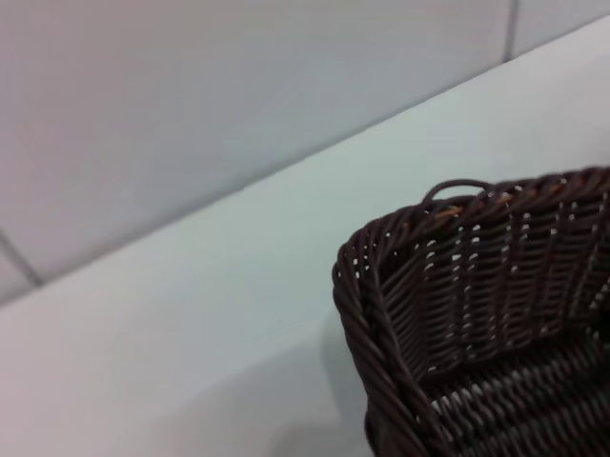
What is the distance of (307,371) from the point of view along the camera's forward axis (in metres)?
0.355

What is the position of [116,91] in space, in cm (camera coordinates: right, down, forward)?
(-11.5, -8.8, 37.0)

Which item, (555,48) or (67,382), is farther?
(555,48)

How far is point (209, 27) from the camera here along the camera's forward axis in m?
0.370

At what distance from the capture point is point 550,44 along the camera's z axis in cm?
52.5

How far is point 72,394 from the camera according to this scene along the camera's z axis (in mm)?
370

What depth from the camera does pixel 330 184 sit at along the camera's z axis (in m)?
0.452

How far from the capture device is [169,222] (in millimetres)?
466

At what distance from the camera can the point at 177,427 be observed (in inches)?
13.56

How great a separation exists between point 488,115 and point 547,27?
0.121 metres

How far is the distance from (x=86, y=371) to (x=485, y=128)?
0.350m

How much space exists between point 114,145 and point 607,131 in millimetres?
371

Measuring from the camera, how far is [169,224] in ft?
1.530

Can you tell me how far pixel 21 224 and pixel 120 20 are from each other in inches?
6.25

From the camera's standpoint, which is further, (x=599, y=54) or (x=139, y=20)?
(x=599, y=54)

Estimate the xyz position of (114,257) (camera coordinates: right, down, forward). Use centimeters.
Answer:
(-13.7, 2.0, 43.6)

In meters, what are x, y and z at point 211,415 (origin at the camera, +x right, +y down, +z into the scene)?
(-0.052, 0.110, 0.346)

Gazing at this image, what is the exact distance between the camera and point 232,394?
353mm

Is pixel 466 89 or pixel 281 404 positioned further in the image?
pixel 466 89

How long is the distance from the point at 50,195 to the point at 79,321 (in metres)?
0.089

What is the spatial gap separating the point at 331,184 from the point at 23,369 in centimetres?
25.2
